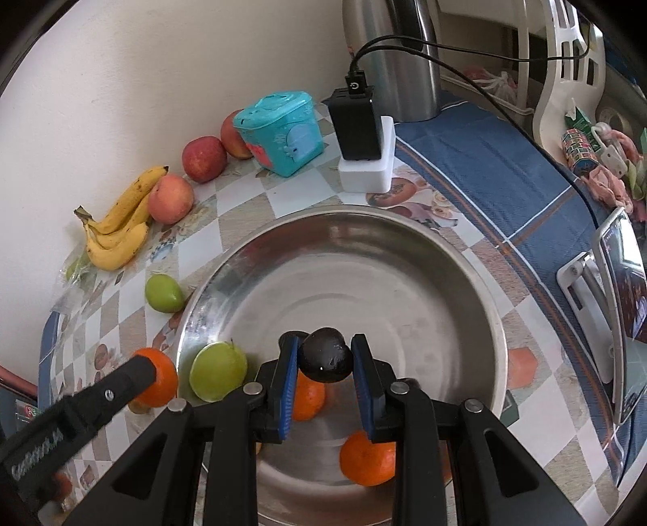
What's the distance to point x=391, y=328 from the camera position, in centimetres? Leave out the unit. 16.8
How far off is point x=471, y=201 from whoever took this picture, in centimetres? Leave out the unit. 20.4
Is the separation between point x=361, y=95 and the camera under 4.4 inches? No.
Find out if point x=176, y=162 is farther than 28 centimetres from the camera Yes.
